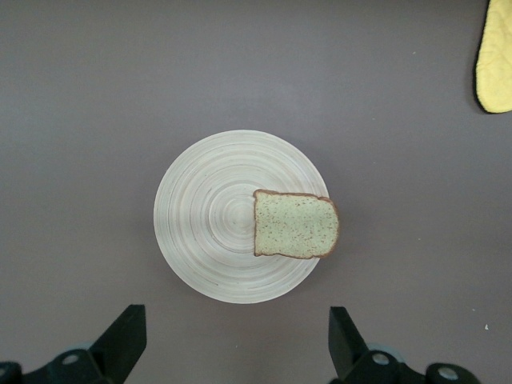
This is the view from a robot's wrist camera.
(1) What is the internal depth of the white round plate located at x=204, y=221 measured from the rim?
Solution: 3.0 centimeters
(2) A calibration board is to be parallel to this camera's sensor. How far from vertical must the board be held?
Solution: 83 deg
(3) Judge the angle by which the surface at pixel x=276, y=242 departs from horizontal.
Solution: 16 deg
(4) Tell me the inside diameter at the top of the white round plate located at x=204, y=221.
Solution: 27.8 centimeters
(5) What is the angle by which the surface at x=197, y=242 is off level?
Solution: 14 deg
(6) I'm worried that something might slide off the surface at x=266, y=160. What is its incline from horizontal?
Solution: 20 deg
